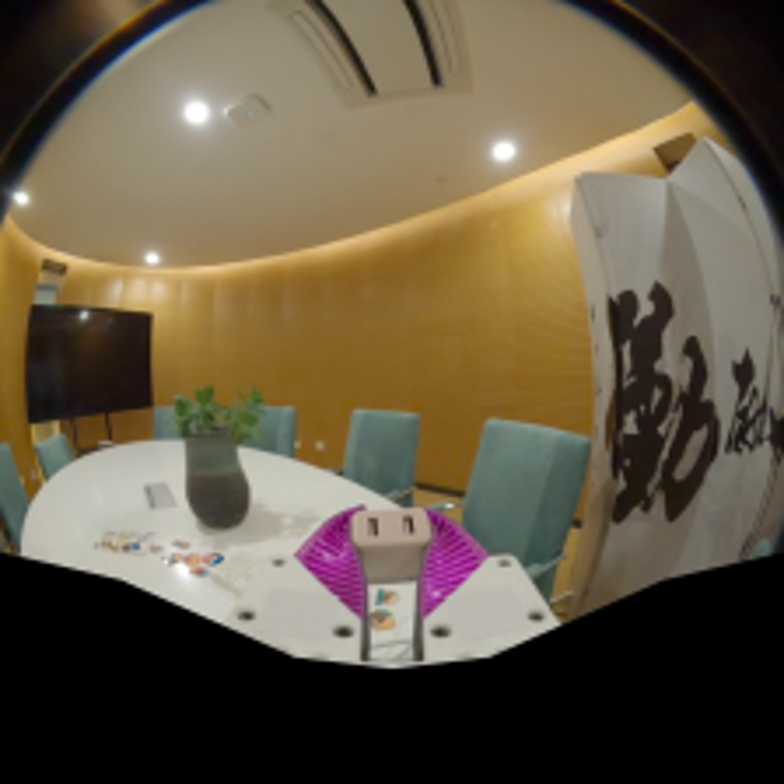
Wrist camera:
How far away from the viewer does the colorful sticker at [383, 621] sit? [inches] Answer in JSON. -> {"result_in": 16.1}
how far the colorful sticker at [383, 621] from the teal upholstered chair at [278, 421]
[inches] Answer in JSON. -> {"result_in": 66.4}
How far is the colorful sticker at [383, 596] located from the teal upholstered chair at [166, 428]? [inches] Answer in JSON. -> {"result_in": 87.2}
